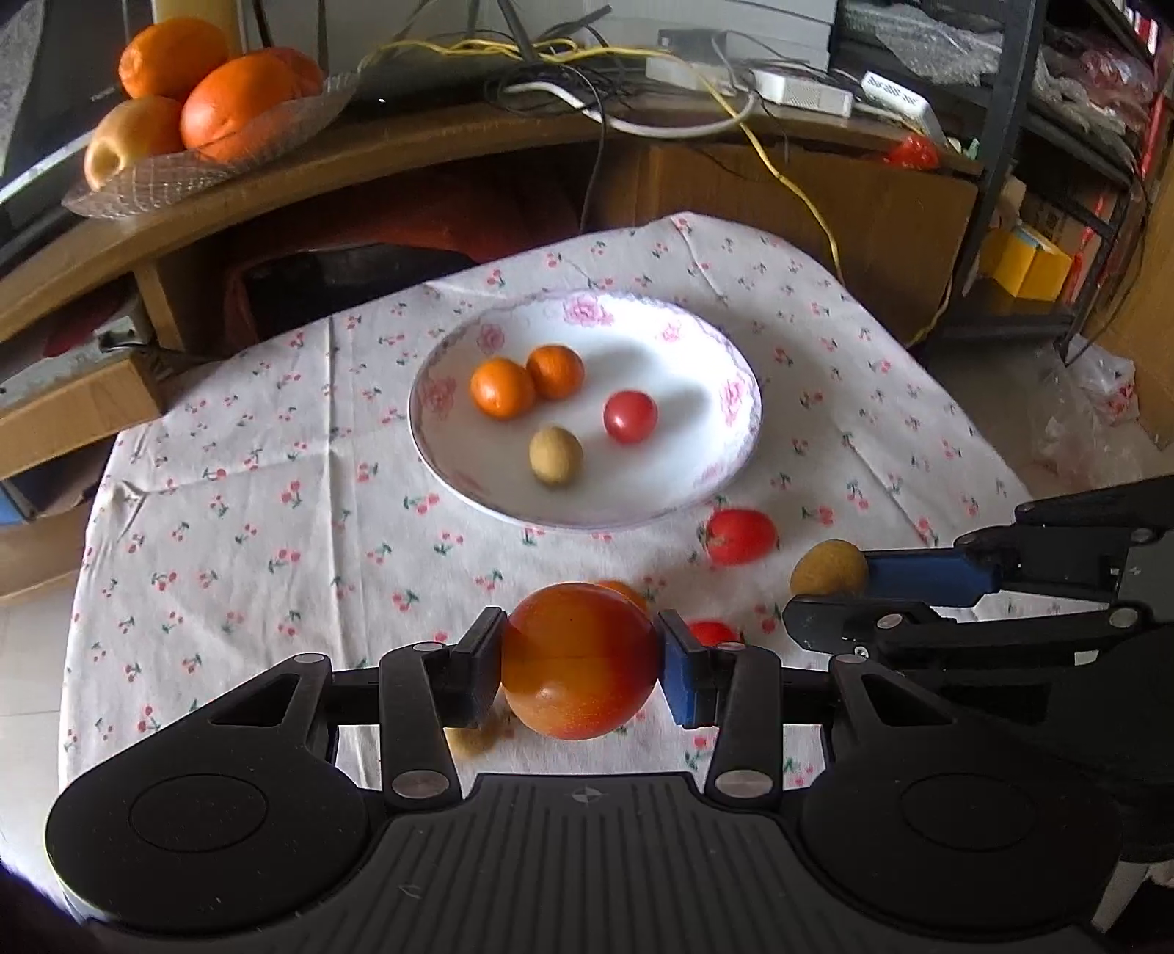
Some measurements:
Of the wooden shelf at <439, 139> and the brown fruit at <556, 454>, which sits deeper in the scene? wooden shelf
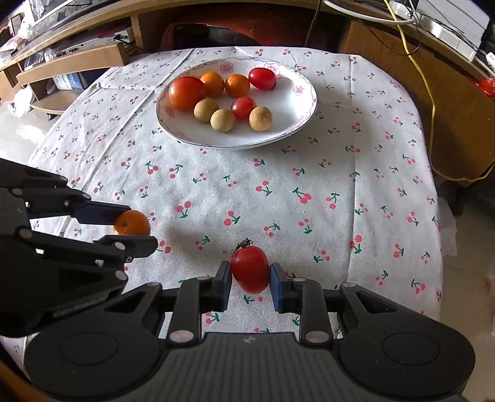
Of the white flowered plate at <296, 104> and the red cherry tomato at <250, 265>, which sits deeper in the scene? white flowered plate
